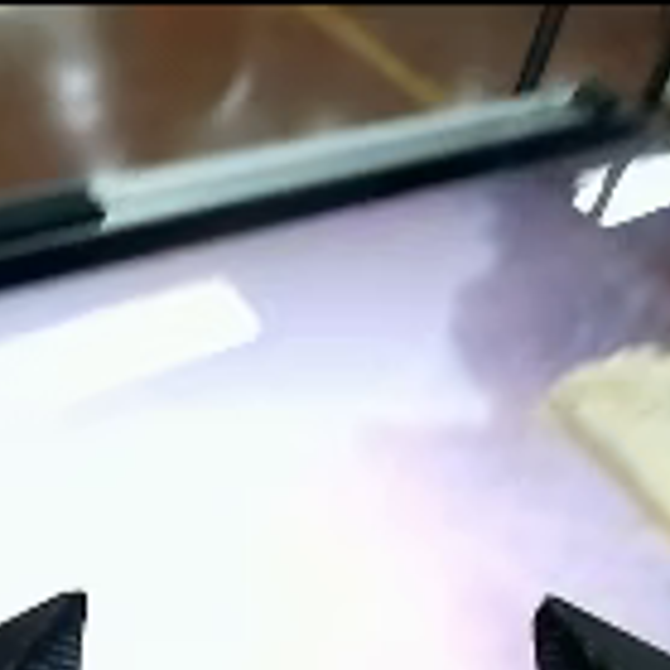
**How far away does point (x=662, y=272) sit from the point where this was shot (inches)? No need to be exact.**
I'd say 43 in.

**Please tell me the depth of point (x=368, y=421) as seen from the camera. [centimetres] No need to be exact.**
Depth: 85 cm.

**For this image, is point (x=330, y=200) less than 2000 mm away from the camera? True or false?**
True.

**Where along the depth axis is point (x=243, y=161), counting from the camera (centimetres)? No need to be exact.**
It's 107 cm away.

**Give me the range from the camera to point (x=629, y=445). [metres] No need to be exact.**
Maybe 0.87 m.

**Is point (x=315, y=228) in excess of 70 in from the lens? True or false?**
False.

